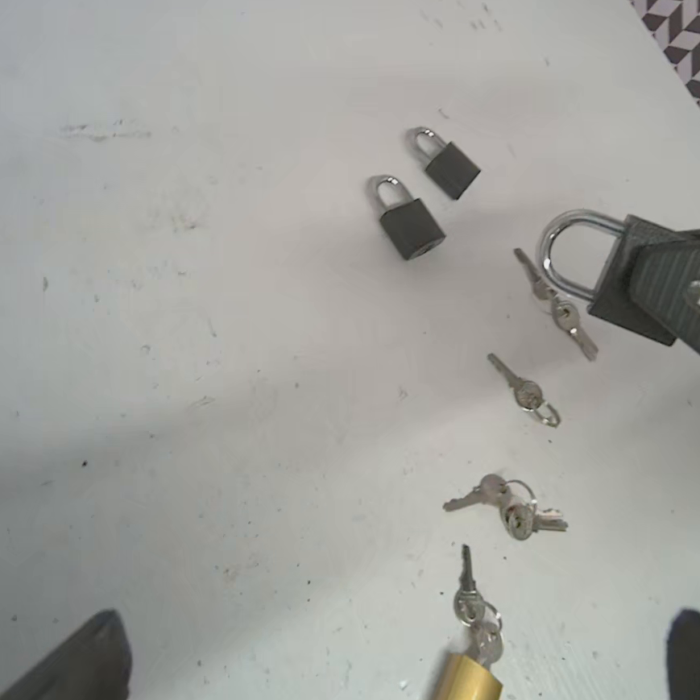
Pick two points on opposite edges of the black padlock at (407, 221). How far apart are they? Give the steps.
True size: about 5.8 cm
Opposite edges: (377, 176), (427, 251)
Size in pixels = sqrt((427 - 377)^2 + (251 - 176)^2) = 90 px
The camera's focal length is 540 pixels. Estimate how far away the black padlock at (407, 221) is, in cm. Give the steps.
Distance from the camera = focal length * true size / size in pixels = 540 * 5.8 / 90 = 34.8 cm
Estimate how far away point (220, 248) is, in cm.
27.1
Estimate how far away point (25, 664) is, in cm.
17.6
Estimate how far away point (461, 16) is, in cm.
46.2
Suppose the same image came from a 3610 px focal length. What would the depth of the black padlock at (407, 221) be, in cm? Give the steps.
Distance from the camera = focal length * true size / size in pixels = 3610 * 5.8 / 90 = 232.6 cm
